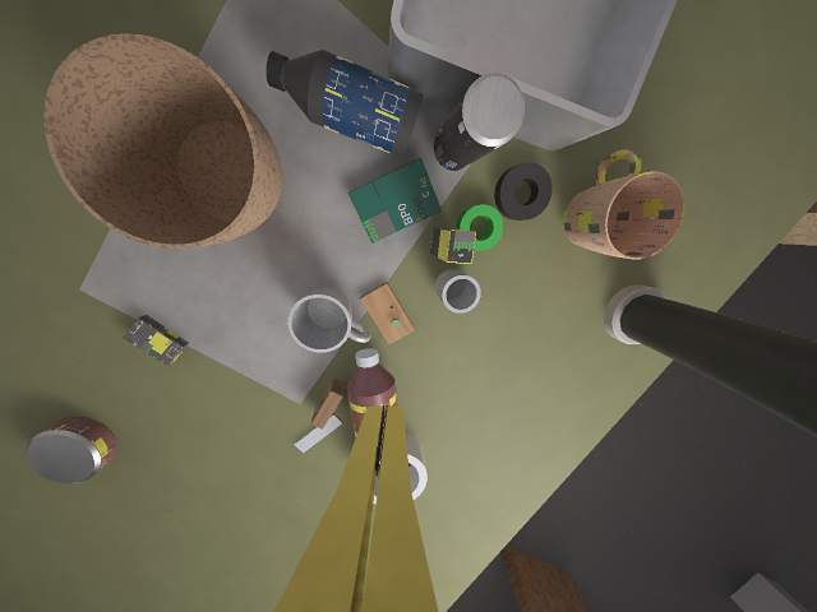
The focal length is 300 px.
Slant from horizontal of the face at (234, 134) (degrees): 0
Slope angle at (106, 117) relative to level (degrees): 87
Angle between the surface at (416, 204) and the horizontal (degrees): 0
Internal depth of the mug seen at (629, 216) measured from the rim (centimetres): 8.4
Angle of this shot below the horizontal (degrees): 73
